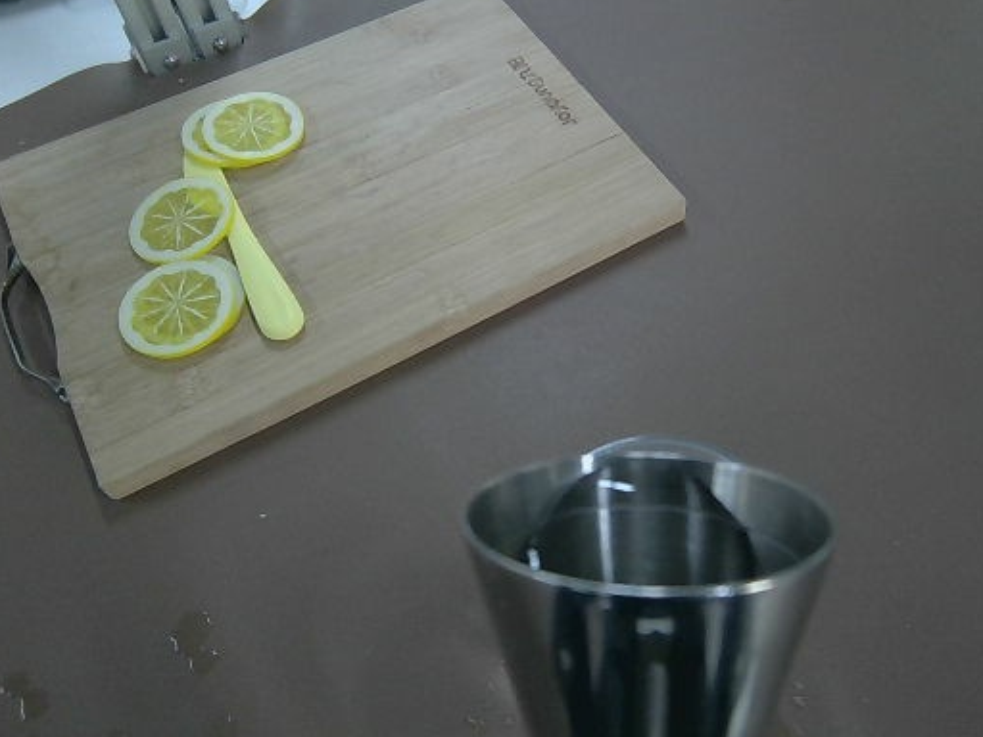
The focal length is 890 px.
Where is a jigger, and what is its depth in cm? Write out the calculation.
Location: (649, 567)
Endpoints: (492, 618), (805, 618)
Apparent size = 805 - 492 = 313 px
True size ~ 8.3 cm
Depth = focal length * true size / apparent size = 890 * 8.3 / 313 = 23.6 cm
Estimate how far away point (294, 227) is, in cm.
48.8
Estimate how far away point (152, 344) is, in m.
0.439
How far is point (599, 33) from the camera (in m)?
0.599
